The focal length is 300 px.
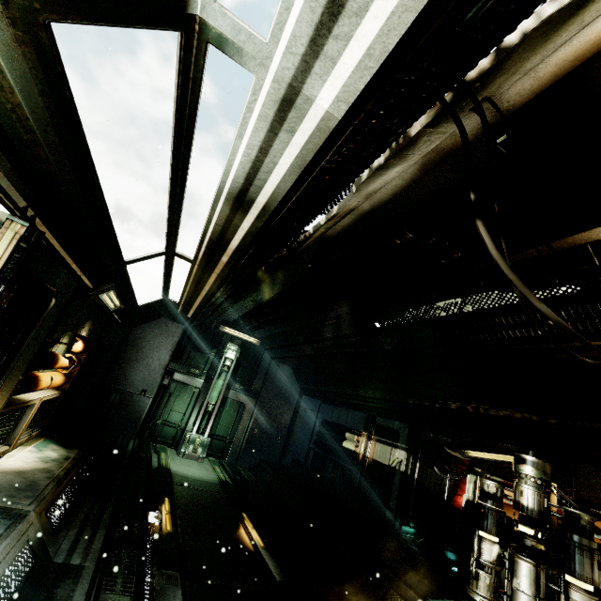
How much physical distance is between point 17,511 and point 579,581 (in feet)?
21.3

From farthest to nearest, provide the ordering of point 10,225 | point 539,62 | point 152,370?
point 152,370 → point 10,225 → point 539,62

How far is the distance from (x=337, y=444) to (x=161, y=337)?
24.5 ft

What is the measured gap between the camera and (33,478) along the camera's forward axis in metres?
4.25

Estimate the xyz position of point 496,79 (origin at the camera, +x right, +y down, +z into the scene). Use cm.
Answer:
(119, -135, 183)

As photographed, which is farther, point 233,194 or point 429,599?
point 429,599

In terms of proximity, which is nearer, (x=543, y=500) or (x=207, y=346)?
(x=543, y=500)

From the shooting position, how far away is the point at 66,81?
5.21ft

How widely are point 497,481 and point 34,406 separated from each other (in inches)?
340

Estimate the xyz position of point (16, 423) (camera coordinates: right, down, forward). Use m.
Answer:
(-4.56, 1.98, 4.82)

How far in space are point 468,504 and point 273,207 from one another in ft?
23.4

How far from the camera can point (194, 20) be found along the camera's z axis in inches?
61.3

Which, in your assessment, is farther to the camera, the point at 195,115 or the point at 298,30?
the point at 195,115

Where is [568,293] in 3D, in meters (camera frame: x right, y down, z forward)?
(2.94, -0.08, 3.29)

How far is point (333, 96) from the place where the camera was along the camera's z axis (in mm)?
1702

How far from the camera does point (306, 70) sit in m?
1.62

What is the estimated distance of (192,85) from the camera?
6.30 ft

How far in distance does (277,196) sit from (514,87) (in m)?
1.81

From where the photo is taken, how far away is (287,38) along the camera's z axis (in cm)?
151

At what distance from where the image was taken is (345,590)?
16.4 feet

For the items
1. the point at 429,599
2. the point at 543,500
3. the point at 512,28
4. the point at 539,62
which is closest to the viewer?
the point at 512,28

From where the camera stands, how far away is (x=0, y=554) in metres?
2.76

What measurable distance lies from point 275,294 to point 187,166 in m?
4.56
